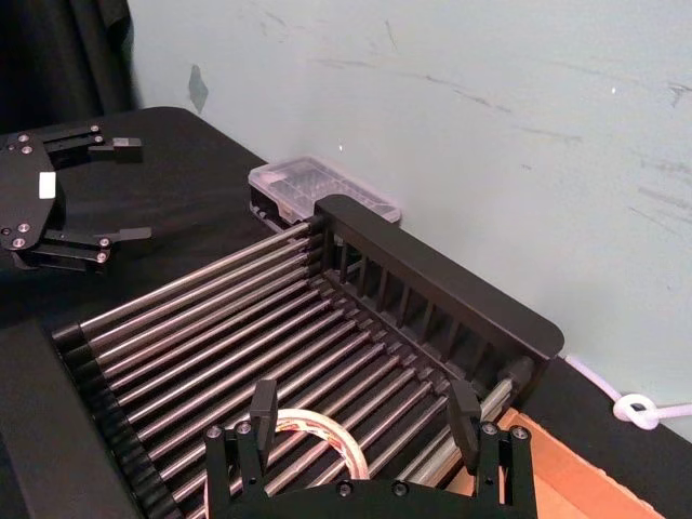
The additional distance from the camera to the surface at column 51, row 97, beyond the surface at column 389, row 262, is 49.2 cm.
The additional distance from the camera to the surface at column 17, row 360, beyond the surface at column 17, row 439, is 3.1 cm.
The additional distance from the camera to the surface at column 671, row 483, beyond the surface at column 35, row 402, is 7.5 cm.
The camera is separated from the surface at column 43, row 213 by 25.3 cm.
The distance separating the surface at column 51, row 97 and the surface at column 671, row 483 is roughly 105.2 cm.
